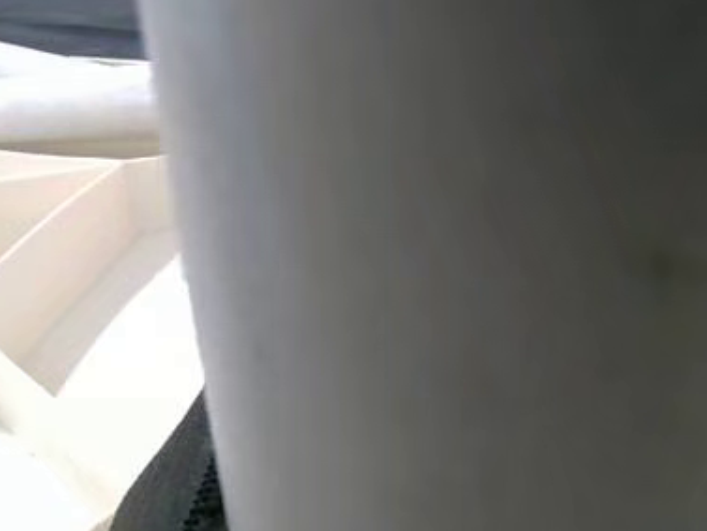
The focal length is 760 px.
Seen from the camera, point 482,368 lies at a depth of 5.5 centimeters.
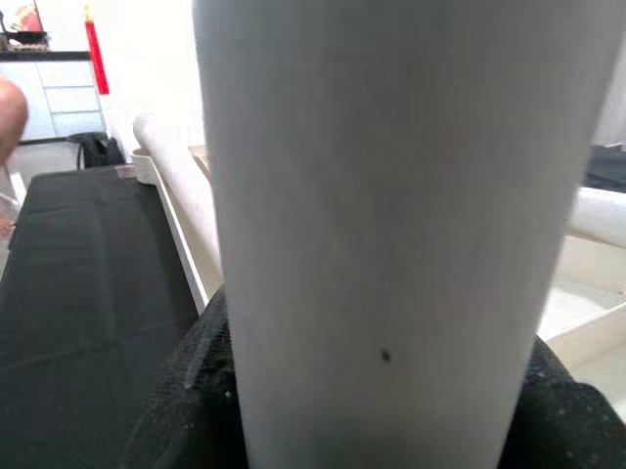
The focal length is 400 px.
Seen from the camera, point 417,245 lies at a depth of 5.3 centimeters.
